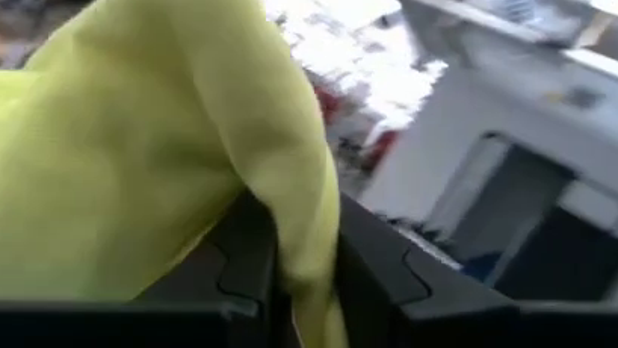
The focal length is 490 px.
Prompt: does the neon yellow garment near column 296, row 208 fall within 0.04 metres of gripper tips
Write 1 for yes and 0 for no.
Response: 1

